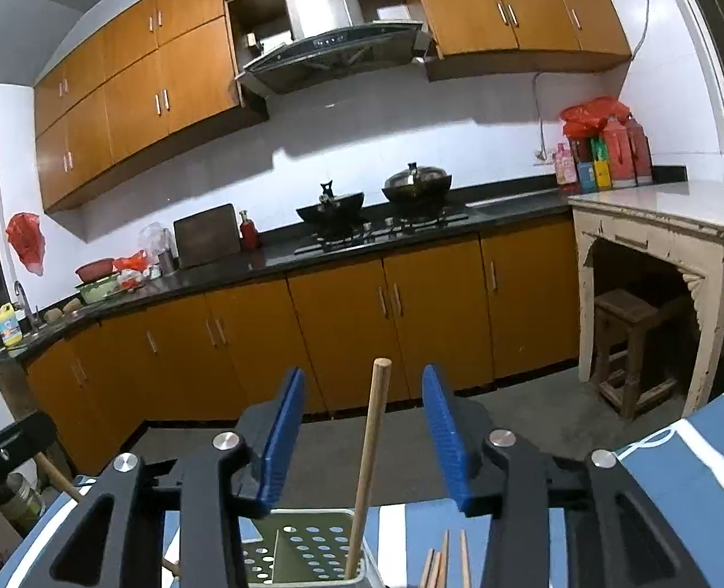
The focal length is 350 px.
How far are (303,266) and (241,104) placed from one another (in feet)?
2.662

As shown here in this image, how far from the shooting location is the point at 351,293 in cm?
133.0

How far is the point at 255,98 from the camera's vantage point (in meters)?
1.501

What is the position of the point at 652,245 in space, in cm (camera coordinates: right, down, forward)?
(76.3, -12.1, 67.5)

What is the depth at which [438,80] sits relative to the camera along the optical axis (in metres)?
1.557

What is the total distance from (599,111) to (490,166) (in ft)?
2.363

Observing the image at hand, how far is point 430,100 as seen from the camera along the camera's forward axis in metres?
1.594

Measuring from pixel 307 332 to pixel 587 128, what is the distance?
67.03 inches

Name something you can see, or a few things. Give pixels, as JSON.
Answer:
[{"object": "grey-green perforated utensil holder", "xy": [308, 580]}, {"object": "pale side table", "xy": [693, 223]}]

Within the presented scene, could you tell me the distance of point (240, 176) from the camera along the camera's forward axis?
1773 millimetres

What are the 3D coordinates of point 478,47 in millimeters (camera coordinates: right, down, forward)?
(506, -1067, 1173)

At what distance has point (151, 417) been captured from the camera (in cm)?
164.1

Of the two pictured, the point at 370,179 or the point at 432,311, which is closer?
the point at 432,311

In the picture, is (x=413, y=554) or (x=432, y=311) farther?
(x=432, y=311)

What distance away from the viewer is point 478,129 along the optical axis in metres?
1.617

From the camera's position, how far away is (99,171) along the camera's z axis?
1.443m

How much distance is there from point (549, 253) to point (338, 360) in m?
0.959

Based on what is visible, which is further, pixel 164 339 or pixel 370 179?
pixel 370 179
